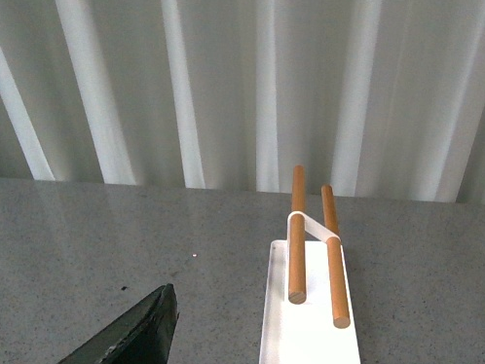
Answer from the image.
Query: Are my fingertips within 0.5 meters of the white tray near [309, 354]?
a) No b) Yes
Result: b
